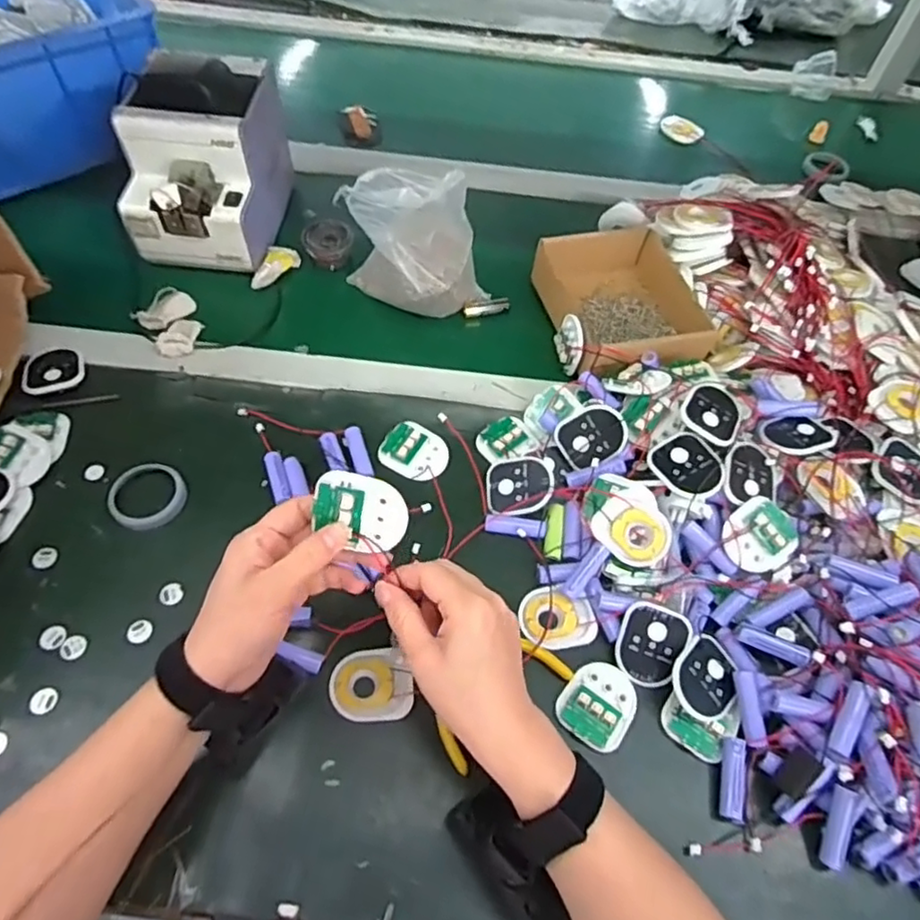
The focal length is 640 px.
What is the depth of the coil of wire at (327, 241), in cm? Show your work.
Endpoints: (300, 242), (354, 242)
Physical size ≈ 5.8 cm
Size in pixels = 354 - 300 = 54 px
Distance = focal length · physical size / size in pixels = 640 · 5.8 / 54 = 68.7 cm
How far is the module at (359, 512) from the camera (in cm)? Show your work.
Endpoints: (311, 511), (409, 511)
Physical size ≈ 6.0 cm
Size in pixels = 409 - 311 = 98 px
Distance = focal length · physical size / size in pixels = 640 · 6.0 / 98 = 39.2 cm
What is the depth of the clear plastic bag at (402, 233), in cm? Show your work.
Endpoints: (347, 280), (477, 280)
Physical size ≈ 12.3 cm
Size in pixels = 477 - 347 = 130 px
Distance = focal length · physical size / size in pixels = 640 · 12.3 / 130 = 60.6 cm
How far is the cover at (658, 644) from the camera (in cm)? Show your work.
Endpoints: (667, 608), (635, 684)
Physical size ≈ 6.2 cm
Size in pixels = √((667 - 635)² + (684 - 608)²) = 82 px
Distance = focal length · physical size / size in pixels = 640 · 6.2 / 82 = 48.4 cm
